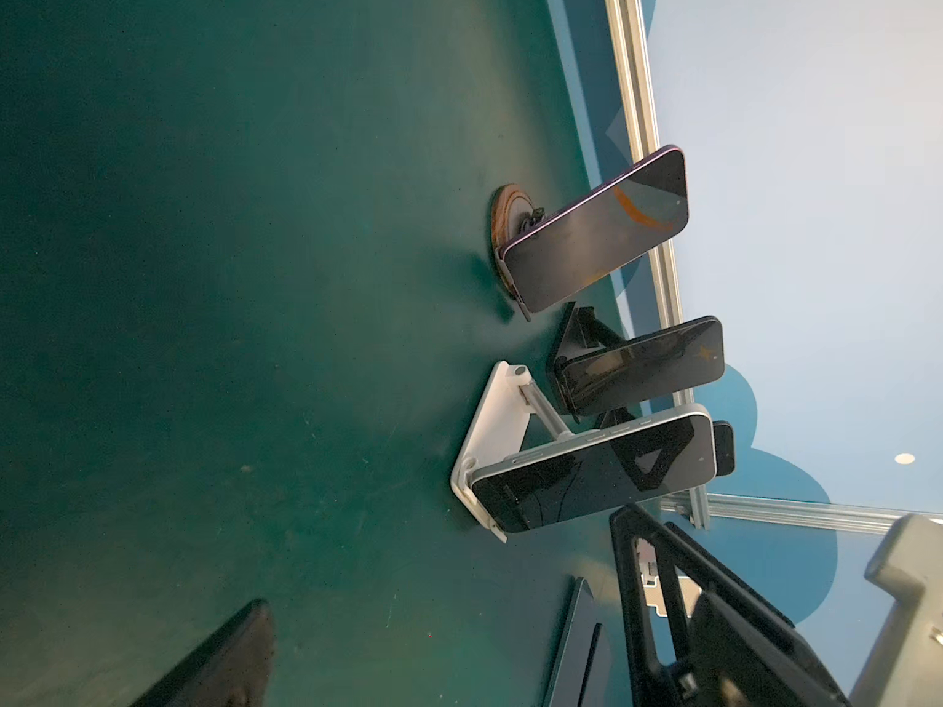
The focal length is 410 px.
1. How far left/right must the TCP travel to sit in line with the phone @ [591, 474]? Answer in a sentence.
Measured sideways from the fingers, the position of the phone @ [591, 474] is 66 mm right.
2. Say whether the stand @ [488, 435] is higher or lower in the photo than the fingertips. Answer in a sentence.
The stand @ [488, 435] is higher in the photo.
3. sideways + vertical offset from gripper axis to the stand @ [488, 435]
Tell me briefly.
The gripper should go 4 mm right and 85 mm down.
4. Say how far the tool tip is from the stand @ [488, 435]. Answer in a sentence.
The distance from the fingertips to the stand @ [488, 435] is 193 mm.
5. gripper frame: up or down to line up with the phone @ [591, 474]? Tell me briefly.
Go down.
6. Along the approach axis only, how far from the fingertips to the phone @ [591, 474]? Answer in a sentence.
In the pointing direction, the distance still to close between the jaws and the phone @ [591, 474] is 133 mm.
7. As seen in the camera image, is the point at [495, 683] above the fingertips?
No.
